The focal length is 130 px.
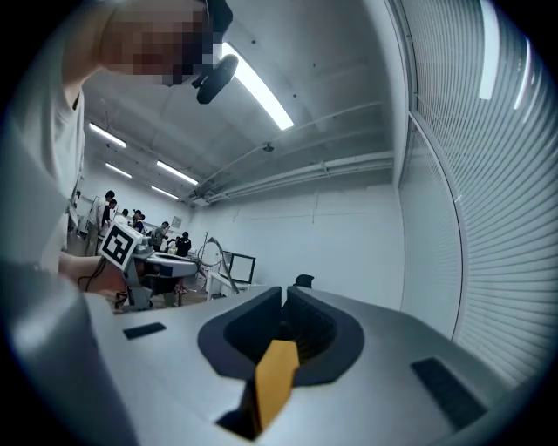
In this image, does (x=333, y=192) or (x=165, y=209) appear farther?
(x=165, y=209)

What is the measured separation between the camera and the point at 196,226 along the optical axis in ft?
17.585

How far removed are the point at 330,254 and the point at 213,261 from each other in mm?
3402

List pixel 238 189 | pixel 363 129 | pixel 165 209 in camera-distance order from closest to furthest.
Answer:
pixel 363 129 → pixel 238 189 → pixel 165 209

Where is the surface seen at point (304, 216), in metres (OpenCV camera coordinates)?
(0.377, -0.098, 2.401)

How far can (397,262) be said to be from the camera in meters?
1.277

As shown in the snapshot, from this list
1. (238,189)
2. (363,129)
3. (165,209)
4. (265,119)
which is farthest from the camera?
(165,209)

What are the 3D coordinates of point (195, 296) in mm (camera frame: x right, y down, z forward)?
(-2046, 1734, 2459)

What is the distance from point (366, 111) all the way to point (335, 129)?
615 mm

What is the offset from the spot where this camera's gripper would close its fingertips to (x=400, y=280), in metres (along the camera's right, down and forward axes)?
(1.380, 0.637, 1.067)

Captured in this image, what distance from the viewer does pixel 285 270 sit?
2.242 metres

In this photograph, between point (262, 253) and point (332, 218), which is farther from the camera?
point (262, 253)

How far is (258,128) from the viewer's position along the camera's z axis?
91.72 inches

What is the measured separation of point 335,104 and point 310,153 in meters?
1.080

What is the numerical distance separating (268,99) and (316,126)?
1236mm

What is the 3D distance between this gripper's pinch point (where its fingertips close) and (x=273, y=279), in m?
2.442

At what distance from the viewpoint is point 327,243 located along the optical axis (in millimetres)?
1985

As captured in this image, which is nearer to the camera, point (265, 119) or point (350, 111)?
point (350, 111)

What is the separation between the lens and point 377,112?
1.438m

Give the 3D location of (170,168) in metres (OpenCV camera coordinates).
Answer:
(-3.001, -1.406, 2.686)

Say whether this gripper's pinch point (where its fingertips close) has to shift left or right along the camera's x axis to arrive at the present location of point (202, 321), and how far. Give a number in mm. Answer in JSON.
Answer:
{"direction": "left", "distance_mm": 36}

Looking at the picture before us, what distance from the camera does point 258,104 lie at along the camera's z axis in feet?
6.053

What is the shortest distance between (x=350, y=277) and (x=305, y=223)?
3.805 ft

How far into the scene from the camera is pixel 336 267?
5.795 ft

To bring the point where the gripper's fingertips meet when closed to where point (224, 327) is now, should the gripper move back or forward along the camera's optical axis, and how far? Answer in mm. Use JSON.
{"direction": "back", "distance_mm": 54}

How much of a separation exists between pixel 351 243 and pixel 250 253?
2.084 meters

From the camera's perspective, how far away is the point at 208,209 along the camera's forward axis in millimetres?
5148
